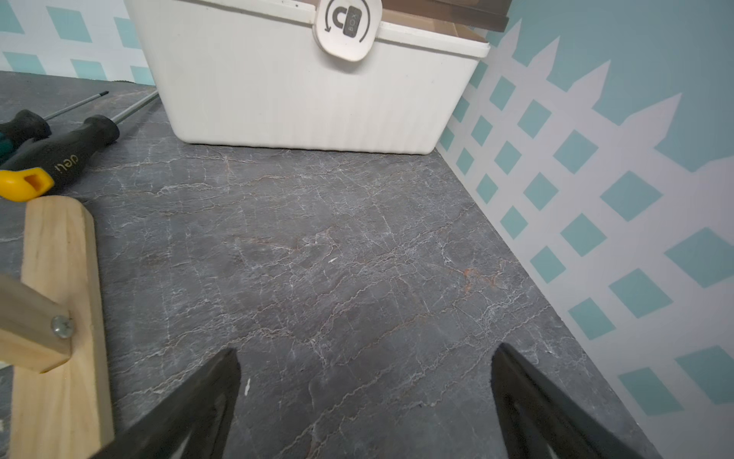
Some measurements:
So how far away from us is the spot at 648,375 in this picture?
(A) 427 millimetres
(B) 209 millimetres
B

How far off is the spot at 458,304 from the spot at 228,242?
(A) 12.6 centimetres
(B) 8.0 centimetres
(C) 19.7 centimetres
C

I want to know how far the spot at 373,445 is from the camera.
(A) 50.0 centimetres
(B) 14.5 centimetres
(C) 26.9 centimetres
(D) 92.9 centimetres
B

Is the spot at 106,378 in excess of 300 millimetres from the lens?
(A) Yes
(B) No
B

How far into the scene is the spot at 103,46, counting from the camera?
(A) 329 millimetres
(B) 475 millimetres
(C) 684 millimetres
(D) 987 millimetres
A

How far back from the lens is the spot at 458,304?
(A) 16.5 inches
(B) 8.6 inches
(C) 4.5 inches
B

